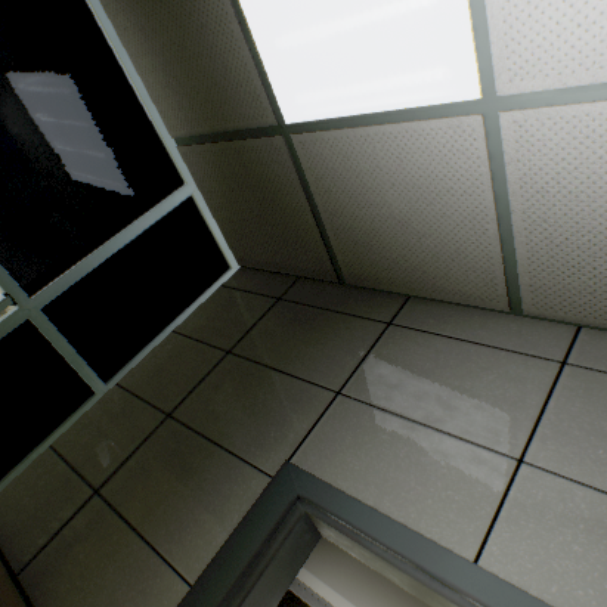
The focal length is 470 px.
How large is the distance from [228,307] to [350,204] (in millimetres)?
1196

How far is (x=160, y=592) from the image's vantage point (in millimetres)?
1787

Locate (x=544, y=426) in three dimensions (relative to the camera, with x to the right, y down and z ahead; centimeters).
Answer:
(88, 45, 178)

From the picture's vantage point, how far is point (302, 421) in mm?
2183

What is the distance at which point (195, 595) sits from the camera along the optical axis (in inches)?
67.1

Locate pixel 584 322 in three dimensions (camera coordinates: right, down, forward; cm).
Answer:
(117, 8, 202)

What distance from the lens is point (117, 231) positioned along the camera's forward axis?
2.79 m

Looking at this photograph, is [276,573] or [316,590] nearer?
[276,573]

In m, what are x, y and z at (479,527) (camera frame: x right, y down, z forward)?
(0.57, 0.73, 1.59)

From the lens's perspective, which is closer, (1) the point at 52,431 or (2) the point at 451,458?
(2) the point at 451,458

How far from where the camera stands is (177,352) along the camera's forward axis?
2952mm

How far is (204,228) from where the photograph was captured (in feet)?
10.7

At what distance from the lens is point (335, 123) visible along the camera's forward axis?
6.87ft

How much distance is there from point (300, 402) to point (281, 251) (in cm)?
111

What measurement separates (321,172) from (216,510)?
63.7 inches

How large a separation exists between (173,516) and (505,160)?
1.95 meters

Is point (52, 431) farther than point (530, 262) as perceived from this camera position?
Yes

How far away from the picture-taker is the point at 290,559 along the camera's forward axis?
5.96 feet

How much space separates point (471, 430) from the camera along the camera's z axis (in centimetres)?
186

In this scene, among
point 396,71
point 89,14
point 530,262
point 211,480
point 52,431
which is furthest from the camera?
point 52,431

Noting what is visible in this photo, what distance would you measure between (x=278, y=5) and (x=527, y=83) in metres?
1.01

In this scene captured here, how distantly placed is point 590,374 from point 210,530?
63.6 inches

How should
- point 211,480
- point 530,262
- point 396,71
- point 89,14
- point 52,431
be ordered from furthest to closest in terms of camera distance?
point 52,431 > point 89,14 > point 211,480 > point 530,262 > point 396,71
